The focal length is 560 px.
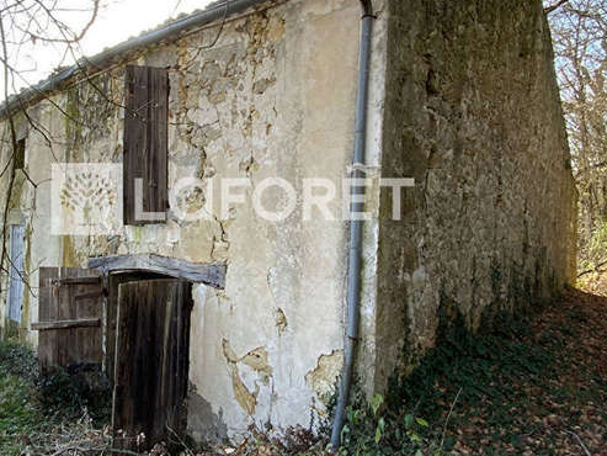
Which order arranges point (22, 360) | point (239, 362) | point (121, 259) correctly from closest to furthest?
point (239, 362) → point (121, 259) → point (22, 360)

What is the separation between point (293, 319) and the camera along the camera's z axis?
4631mm

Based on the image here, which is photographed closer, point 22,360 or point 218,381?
point 218,381

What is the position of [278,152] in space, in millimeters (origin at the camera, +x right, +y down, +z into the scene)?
(-240, -662, 4810)

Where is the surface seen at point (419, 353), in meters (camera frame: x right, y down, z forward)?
(0.89, 0.99, 4.71)

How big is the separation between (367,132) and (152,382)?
3116 mm

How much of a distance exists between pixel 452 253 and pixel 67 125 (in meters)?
5.53

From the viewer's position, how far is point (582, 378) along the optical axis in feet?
18.5

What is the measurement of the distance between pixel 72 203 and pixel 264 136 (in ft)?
12.3

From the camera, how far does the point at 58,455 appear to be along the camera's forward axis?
507 centimetres

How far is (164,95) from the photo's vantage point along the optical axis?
5.86 m

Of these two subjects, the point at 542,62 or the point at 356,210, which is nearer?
the point at 356,210

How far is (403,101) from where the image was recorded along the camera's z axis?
4.47 metres

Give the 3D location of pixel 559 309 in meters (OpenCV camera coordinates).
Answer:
(3.13, 1.00, 7.57)

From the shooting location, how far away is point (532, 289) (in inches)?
282

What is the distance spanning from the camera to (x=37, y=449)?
539 cm

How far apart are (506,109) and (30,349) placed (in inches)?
285

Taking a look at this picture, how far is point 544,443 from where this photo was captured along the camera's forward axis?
4369mm

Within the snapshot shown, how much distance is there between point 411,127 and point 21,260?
6.94 m

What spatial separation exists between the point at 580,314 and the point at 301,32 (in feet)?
17.1

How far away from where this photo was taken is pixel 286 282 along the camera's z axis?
4694 millimetres

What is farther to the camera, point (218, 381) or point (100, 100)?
point (100, 100)

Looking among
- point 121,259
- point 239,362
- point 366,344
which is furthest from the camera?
point 121,259
